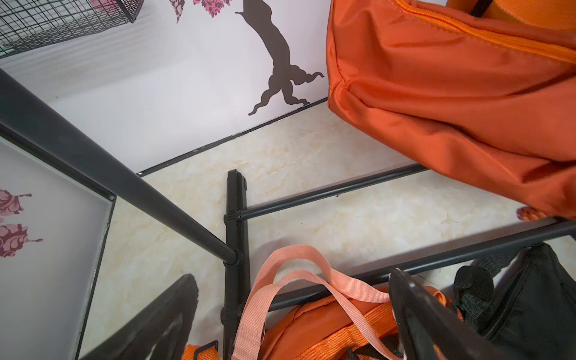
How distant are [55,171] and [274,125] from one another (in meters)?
0.540

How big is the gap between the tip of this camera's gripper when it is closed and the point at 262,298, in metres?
0.229

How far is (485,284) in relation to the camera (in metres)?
0.281

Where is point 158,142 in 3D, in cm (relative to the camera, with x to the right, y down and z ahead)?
(-36.7, -7.8, 56.3)

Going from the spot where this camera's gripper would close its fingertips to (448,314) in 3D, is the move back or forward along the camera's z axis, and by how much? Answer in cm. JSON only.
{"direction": "back", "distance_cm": 2.8}

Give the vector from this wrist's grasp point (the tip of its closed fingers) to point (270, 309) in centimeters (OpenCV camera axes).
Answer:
(-3.0, 14.5, 21.3)

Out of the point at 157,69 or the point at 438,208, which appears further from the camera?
the point at 157,69

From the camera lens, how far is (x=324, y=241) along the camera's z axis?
0.383 meters

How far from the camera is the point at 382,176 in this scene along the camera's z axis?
0.417m

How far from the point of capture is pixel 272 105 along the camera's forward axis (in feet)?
2.039

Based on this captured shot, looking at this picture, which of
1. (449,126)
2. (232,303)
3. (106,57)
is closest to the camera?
(449,126)

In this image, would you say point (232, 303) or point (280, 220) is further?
point (280, 220)

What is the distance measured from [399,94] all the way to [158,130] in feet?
1.879

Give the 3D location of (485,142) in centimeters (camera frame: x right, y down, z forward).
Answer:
(20.3, -3.0, 20.9)

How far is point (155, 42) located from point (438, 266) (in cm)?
65.2

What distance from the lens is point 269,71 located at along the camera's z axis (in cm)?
55.5

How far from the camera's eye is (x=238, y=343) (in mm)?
254

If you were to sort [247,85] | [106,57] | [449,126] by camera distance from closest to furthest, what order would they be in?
[449,126], [106,57], [247,85]

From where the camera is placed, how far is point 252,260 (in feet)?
1.267

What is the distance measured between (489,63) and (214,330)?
48.1 cm

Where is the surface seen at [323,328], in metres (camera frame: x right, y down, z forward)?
(0.044, 0.192, 0.265)

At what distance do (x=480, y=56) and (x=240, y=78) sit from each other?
487mm

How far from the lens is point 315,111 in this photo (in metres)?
0.601

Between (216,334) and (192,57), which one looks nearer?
(216,334)

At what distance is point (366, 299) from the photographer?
256 millimetres

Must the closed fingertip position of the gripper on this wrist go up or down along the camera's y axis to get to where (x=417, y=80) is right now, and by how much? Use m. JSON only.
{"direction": "up", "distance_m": 0.146}

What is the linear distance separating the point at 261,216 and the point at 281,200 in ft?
0.198
